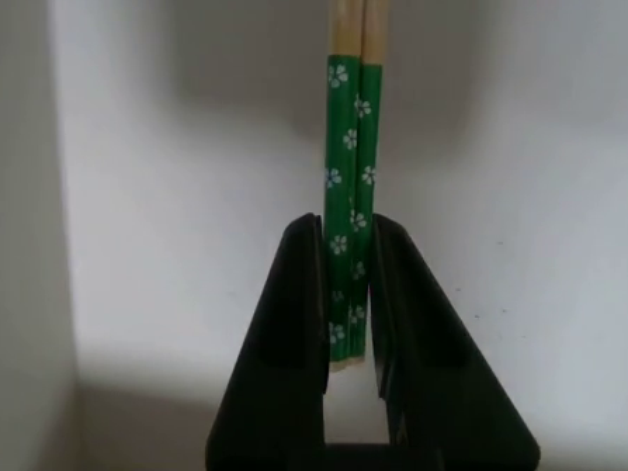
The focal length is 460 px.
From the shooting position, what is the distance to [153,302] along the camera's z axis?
0.18 meters

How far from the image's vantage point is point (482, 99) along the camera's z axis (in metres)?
0.15

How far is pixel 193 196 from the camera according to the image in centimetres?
16.4

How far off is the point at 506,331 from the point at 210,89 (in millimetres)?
142

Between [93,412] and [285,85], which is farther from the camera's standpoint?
[93,412]

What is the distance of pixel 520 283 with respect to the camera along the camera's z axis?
172 mm

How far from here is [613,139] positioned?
151mm

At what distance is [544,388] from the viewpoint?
190mm

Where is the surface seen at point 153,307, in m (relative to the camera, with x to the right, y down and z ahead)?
(-0.065, 0.029, 0.185)

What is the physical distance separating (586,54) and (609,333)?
106 millimetres

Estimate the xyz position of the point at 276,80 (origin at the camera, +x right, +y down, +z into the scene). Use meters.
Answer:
(-0.012, -0.050, 0.149)

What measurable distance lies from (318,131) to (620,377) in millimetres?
157

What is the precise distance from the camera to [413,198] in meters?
0.16

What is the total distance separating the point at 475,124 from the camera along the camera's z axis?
0.497 feet

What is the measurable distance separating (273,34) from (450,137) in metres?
0.07

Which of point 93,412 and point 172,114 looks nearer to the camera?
point 172,114

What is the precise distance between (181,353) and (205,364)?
11mm

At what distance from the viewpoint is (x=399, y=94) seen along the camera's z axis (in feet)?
0.49

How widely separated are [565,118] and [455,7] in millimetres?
51

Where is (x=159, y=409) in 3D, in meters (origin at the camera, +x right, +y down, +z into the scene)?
(-0.071, 0.080, 0.210)
